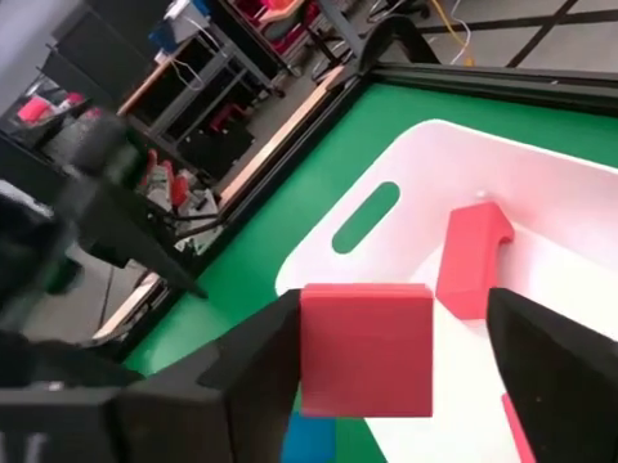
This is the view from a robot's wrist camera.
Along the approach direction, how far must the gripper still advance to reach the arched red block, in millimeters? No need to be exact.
104 millimeters.
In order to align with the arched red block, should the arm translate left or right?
Right.
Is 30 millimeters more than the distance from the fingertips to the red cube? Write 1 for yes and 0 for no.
1
